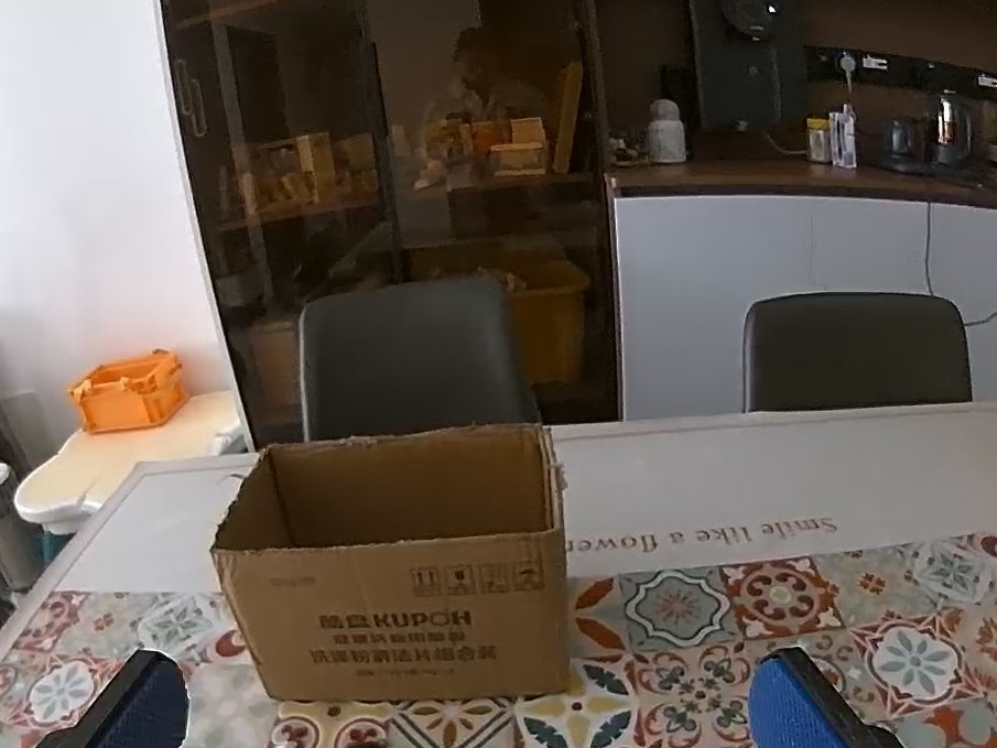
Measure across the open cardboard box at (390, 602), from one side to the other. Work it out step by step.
Real size ≈ 20.3 cm
Edge pixels: (384, 435), (394, 700)
Size in the image = √((394 − 384)² + (700 − 435)²) = 265 px
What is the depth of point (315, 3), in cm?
106.9
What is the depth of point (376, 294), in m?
1.129
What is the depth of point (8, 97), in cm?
145.3
